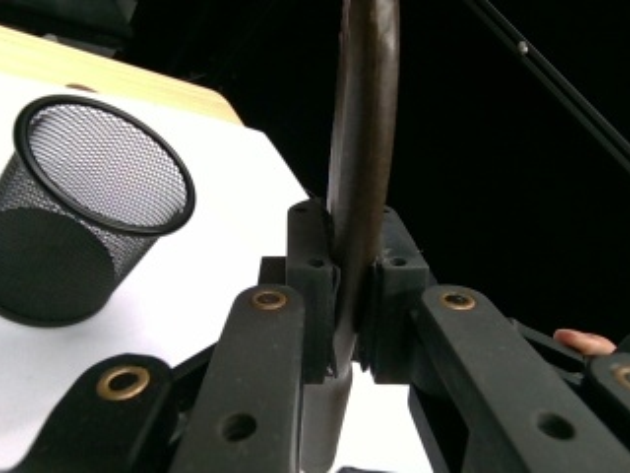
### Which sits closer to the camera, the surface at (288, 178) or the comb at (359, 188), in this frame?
comb at (359, 188)

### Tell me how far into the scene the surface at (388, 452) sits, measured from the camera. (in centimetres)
38.0

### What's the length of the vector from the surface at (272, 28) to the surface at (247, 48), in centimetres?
10.1

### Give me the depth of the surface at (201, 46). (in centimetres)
136.7

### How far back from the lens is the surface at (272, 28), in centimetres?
131.9

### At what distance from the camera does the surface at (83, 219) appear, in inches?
7.1

